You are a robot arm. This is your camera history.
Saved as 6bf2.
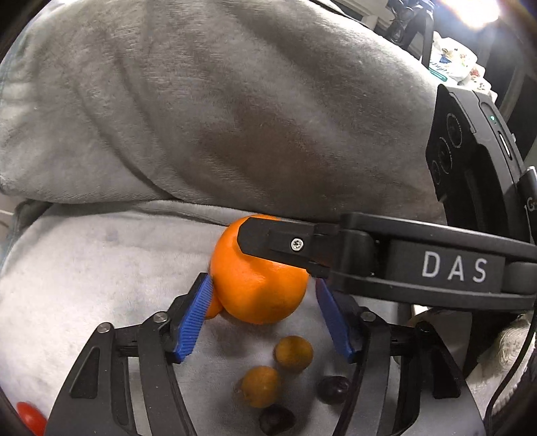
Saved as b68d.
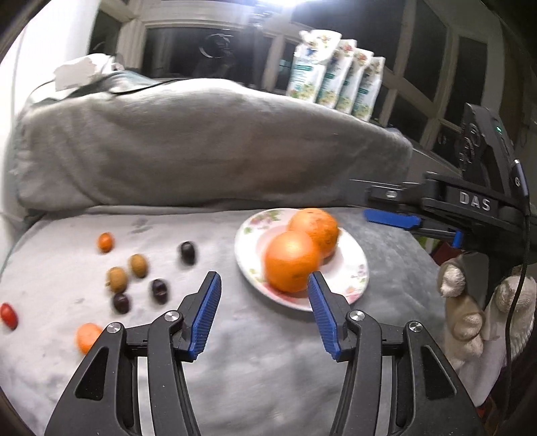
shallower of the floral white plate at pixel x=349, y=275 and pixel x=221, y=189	the floral white plate at pixel x=349, y=275
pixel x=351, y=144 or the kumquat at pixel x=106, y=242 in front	the kumquat at pixel x=106, y=242
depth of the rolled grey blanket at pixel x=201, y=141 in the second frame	25.6 centimeters
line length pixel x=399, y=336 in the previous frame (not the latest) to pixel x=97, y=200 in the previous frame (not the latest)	22.2 centimeters
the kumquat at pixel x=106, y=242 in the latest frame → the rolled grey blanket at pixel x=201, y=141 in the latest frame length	19.2 centimeters
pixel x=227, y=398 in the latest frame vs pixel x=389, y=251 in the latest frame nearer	pixel x=227, y=398 in the latest frame
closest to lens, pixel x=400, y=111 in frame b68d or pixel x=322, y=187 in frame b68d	pixel x=322, y=187 in frame b68d
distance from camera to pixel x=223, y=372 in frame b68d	15.0 centimeters
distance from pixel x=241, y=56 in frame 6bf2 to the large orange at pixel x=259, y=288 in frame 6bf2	12.7 centimeters
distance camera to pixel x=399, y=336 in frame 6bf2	6.3 centimeters
